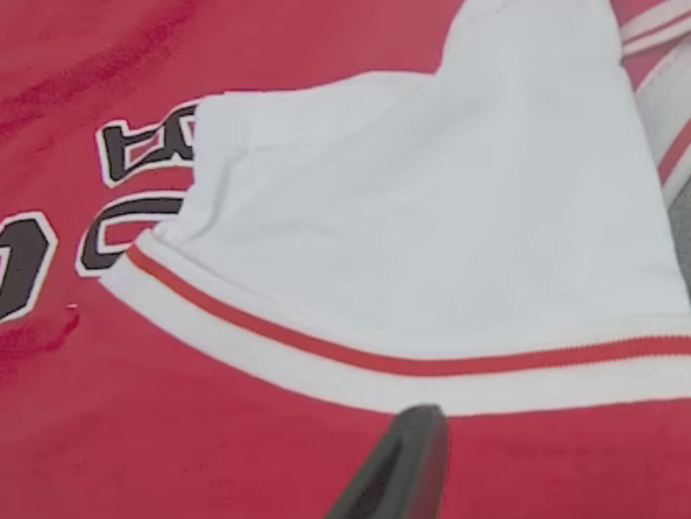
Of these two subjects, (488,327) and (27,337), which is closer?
(488,327)

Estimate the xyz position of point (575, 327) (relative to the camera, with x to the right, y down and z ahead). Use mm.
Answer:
(39, 11, 137)

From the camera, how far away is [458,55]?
0.639 feet

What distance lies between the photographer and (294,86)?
236 mm

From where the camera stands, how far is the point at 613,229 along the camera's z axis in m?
0.144

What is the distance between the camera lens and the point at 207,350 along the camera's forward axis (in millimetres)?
186

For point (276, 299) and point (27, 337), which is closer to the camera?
point (276, 299)

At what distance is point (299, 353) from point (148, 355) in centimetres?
3.8

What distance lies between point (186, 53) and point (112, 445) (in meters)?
0.135

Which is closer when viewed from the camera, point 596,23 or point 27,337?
point 596,23

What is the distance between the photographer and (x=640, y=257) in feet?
0.450

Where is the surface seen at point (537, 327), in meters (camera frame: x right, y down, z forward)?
(0.033, 0.012, 0.142)

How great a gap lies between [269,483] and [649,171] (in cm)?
9.3

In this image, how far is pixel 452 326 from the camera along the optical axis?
155mm

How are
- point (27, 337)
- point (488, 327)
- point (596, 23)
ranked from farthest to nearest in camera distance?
1. point (27, 337)
2. point (596, 23)
3. point (488, 327)

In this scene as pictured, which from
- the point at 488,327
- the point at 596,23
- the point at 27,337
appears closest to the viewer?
the point at 488,327

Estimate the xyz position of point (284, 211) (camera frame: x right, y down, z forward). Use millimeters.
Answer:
(-12, -11, 199)

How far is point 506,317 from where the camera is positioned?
0.148 metres

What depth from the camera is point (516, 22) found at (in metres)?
0.187

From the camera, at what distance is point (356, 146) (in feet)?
0.653

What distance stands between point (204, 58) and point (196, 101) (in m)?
0.019

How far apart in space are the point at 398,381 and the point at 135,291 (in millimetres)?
80

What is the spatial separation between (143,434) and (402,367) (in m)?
0.058
